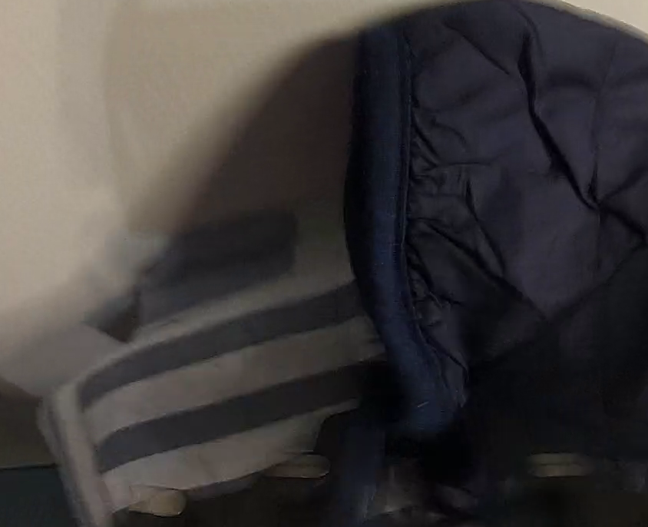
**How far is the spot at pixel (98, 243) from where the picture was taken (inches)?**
7.8 inches

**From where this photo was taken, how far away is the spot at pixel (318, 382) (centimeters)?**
12.1 centimeters

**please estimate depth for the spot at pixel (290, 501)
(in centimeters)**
6.8 centimeters

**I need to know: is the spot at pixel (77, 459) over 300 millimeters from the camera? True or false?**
false

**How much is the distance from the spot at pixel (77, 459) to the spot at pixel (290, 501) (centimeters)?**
9.7 centimeters

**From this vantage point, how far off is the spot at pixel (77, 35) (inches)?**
4.6 inches

